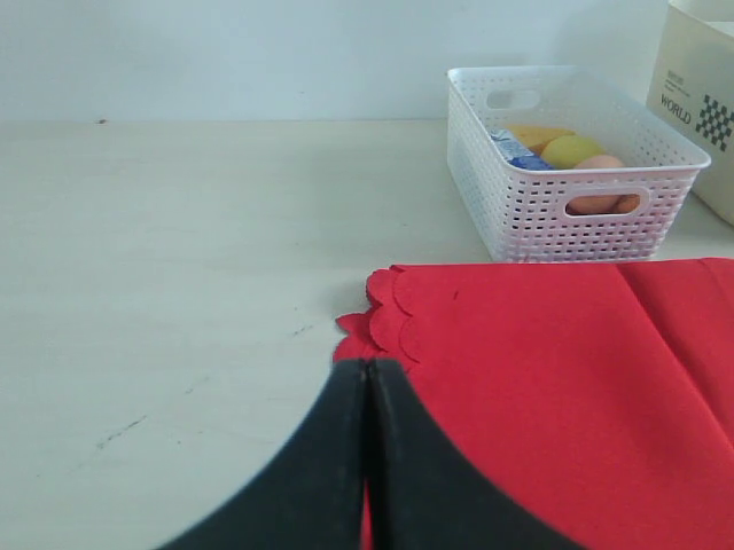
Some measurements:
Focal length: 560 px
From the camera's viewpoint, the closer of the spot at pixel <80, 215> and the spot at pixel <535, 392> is the spot at pixel <535, 392>.
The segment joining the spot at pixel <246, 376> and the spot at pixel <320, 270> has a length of 11.1 centimetres.
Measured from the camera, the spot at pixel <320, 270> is 42.8 centimetres away.
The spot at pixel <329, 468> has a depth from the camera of 7.6 centimetres.
